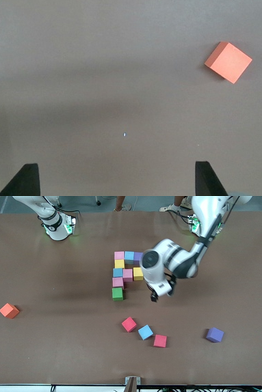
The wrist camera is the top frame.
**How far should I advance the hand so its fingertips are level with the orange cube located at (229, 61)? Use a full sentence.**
To be level with the orange cube located at (229, 61), the gripper must still advance 14.6 in.

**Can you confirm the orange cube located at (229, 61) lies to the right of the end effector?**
yes

